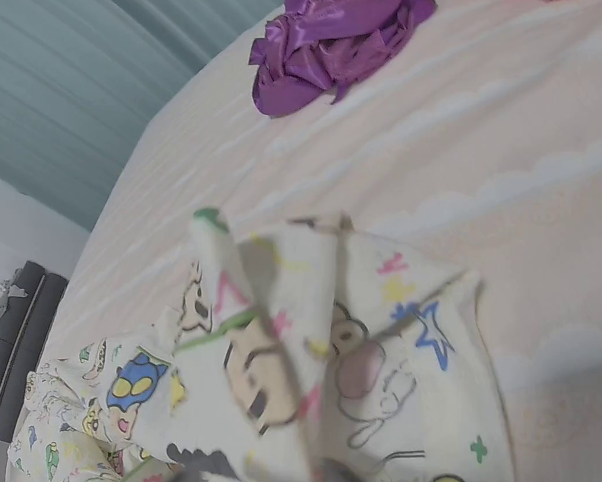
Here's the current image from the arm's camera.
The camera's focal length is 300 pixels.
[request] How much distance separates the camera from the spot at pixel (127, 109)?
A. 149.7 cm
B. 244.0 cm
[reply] A
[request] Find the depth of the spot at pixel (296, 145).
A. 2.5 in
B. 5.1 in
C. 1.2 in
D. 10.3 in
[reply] D
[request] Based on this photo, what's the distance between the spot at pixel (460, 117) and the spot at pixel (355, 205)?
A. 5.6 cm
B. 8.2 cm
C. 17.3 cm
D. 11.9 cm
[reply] B
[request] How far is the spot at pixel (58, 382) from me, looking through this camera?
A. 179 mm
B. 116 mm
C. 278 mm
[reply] C
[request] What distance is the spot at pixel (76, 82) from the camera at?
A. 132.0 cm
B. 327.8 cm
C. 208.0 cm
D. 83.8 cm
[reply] A
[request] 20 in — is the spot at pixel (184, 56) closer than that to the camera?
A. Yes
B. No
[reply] B
